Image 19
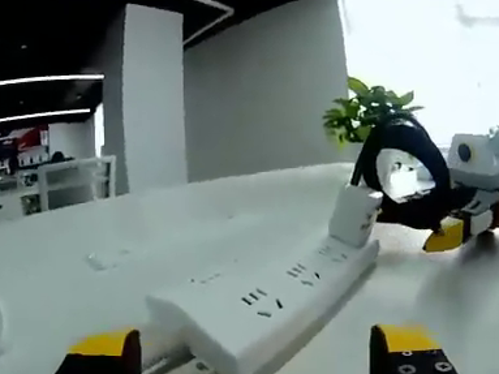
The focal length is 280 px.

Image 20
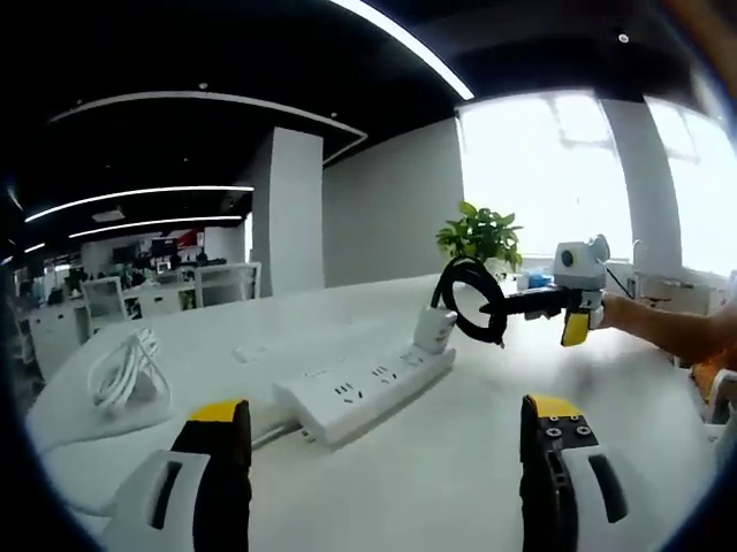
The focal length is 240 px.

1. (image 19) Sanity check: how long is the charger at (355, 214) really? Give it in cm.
5.7 cm
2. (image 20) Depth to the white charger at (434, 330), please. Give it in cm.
26.9 cm
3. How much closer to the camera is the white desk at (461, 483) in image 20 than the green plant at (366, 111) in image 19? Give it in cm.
71.8 cm
